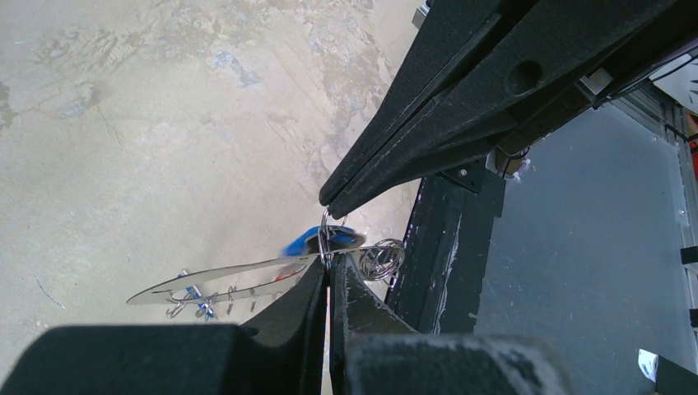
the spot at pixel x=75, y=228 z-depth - 296 mm
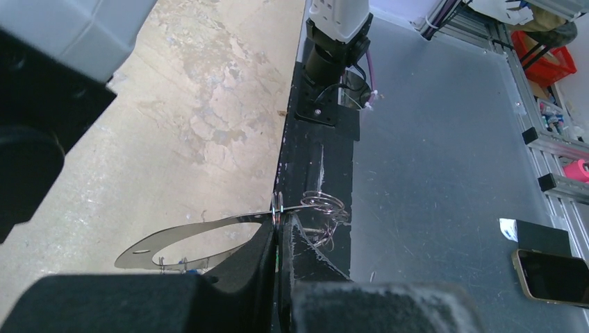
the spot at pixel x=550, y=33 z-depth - 1369 mm
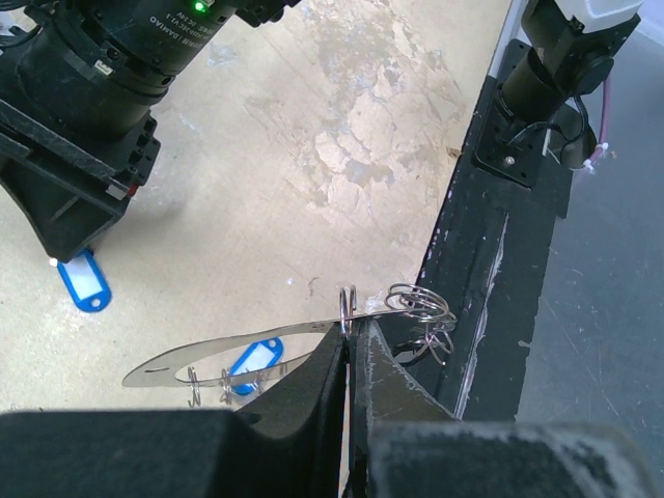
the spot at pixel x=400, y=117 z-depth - 446 mm
